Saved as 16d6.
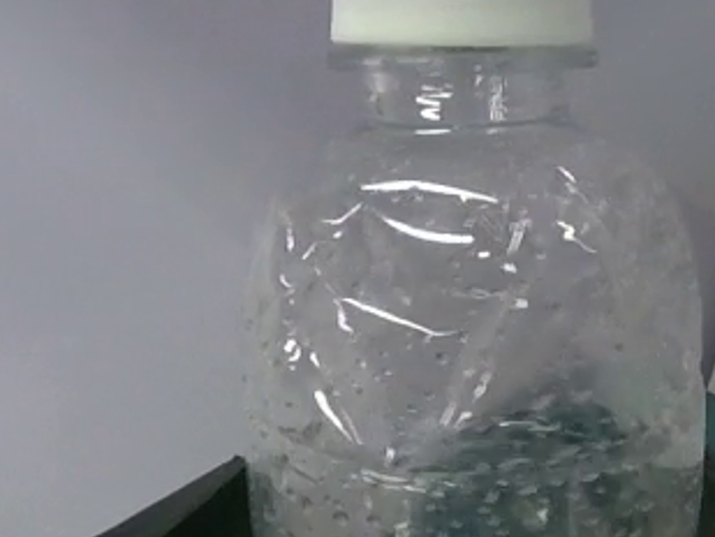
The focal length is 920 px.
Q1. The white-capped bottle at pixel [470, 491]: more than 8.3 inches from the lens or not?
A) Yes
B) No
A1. B

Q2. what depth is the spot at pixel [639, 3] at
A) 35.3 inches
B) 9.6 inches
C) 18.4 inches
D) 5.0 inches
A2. C

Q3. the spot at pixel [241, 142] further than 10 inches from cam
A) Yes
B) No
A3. A

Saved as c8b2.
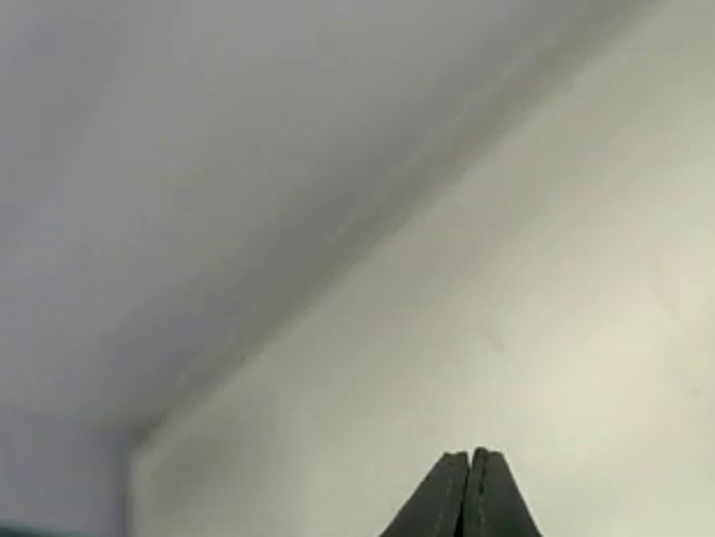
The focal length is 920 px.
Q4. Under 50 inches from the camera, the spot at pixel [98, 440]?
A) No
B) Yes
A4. B

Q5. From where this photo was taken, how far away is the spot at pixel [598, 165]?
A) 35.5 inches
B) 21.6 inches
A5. B

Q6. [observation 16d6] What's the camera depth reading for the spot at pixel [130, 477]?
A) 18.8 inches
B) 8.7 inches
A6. A

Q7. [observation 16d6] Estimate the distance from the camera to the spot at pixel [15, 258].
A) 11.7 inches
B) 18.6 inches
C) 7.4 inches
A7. B

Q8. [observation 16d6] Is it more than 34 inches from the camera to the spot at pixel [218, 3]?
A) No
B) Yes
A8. A

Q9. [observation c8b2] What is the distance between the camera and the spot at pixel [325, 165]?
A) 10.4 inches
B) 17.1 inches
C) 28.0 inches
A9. C

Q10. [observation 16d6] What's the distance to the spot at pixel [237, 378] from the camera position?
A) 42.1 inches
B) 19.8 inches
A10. B

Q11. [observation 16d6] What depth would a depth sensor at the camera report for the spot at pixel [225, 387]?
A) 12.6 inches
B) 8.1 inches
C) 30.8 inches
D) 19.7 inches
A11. D

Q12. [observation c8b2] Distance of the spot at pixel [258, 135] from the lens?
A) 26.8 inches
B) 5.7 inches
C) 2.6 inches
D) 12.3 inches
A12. A

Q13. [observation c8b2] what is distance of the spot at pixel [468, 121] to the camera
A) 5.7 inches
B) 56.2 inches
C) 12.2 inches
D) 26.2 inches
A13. D

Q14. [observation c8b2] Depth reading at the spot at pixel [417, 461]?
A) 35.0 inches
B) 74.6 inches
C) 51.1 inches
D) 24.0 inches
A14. D

